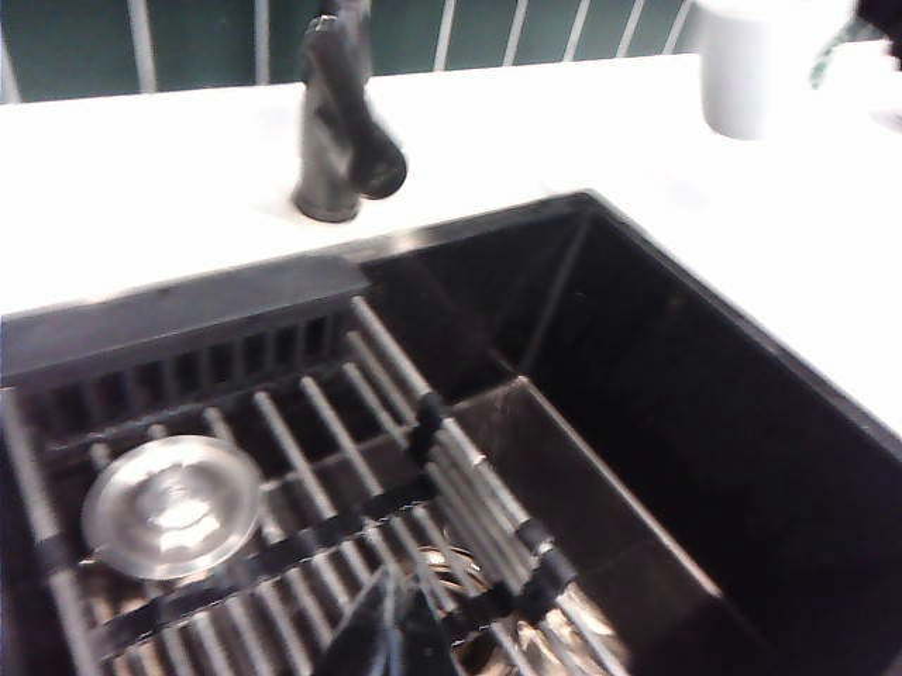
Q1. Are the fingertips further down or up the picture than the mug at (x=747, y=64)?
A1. Down

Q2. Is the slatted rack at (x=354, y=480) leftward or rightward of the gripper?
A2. Left

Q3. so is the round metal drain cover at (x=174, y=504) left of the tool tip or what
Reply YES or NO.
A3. YES

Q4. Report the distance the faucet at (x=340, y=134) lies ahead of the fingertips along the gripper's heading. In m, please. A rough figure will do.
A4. Approx. 0.32 m

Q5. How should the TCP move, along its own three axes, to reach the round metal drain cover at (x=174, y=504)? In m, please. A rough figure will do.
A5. 0.14 m to the left / 0.16 m down / 0.18 m forward

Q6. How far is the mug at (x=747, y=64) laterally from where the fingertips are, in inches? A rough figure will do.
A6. 7 in to the right

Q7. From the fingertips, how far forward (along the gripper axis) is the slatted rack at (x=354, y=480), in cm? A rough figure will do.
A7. Approx. 25 cm

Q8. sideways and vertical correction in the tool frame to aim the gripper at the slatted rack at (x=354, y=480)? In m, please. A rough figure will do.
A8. 0.06 m to the left / 0.19 m down

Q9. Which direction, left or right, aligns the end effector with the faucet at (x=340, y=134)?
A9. Left

